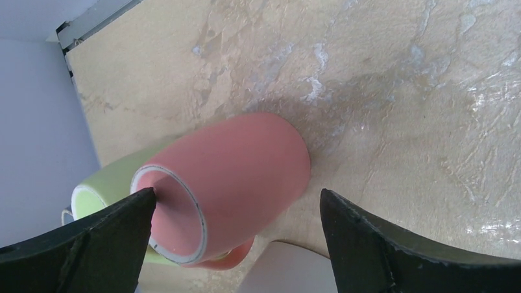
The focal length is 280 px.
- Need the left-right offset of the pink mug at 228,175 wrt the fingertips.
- Left: 0.5 cm.
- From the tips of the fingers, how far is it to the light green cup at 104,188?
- Approximately 9.7 cm.
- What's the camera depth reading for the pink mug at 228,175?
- Approximately 14.6 cm.
